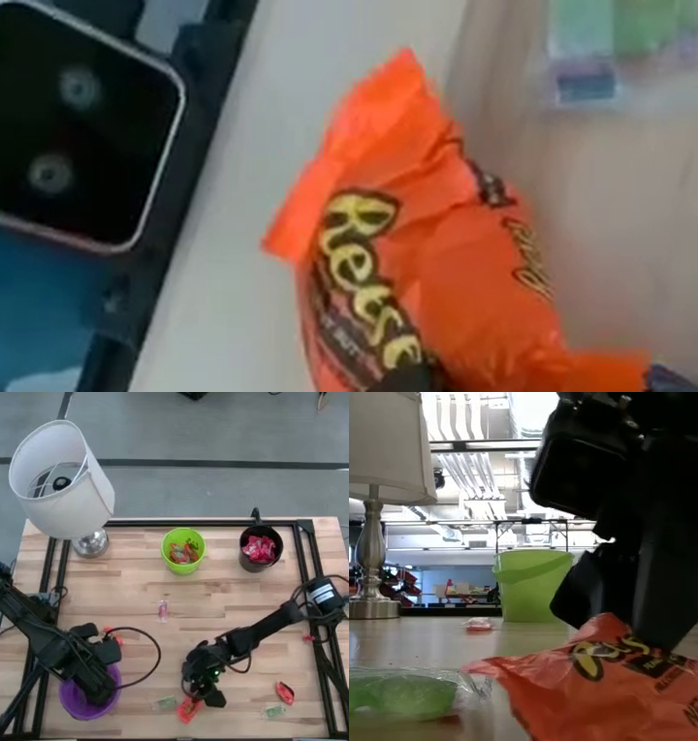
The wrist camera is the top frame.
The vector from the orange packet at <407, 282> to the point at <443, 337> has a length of 1 centimetre.
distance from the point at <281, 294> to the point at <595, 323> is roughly 7 centimetres
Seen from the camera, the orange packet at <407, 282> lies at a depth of 11 centimetres.
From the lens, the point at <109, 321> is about 19 centimetres away.
